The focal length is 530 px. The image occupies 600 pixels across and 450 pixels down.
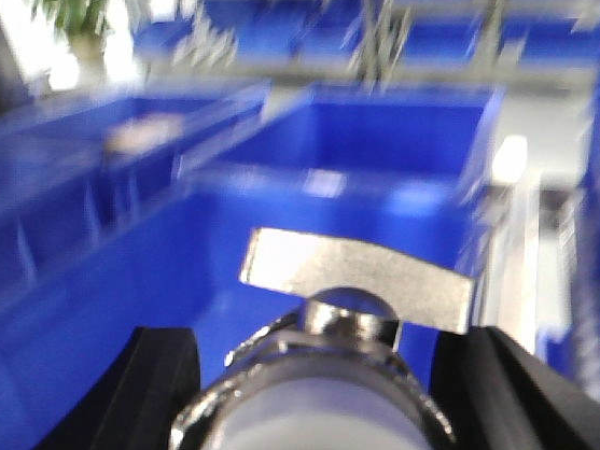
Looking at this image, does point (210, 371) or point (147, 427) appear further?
point (210, 371)

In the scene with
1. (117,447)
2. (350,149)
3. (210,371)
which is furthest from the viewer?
(350,149)

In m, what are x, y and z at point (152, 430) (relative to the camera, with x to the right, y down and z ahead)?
(-0.021, 0.030, 0.079)

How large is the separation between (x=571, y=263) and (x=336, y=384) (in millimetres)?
753

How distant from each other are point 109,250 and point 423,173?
0.625 m

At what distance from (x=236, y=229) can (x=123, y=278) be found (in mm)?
152

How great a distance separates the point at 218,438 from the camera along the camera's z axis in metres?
0.082

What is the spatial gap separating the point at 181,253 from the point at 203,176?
0.088 m

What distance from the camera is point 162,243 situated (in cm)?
52.5

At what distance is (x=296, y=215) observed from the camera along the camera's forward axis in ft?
1.849

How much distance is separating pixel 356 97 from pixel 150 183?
0.419 m

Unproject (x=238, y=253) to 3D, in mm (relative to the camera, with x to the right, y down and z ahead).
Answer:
(-70, 33, 616)

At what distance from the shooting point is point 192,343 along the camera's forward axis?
10.8 centimetres

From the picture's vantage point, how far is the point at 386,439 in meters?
0.077

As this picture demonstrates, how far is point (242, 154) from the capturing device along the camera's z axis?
2.415ft

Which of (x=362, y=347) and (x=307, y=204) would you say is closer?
(x=362, y=347)

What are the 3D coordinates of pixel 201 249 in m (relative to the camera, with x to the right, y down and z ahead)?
(-0.106, 0.026, 0.583)

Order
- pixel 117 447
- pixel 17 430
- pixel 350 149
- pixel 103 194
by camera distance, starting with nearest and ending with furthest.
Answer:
pixel 117 447 → pixel 17 430 → pixel 103 194 → pixel 350 149

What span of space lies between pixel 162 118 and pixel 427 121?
0.503m

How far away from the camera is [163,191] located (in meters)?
0.725

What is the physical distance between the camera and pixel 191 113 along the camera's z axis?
1.018 metres

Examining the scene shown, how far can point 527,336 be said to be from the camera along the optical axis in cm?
51.9

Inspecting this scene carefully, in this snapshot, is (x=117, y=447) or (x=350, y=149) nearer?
(x=117, y=447)
